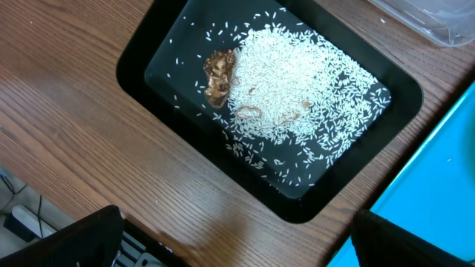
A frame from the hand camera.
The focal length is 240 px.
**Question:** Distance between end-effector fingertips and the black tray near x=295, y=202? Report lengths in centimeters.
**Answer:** 21.1 centimeters

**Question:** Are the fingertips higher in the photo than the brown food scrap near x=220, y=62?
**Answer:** no

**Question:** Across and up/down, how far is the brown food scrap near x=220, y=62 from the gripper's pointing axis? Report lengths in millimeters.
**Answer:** 19 millimeters left and 28 millimeters up

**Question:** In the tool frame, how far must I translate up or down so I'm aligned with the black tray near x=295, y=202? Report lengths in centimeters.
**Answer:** 12.9 centimeters down

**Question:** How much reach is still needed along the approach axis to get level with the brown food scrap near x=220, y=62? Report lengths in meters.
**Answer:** 0.189 meters

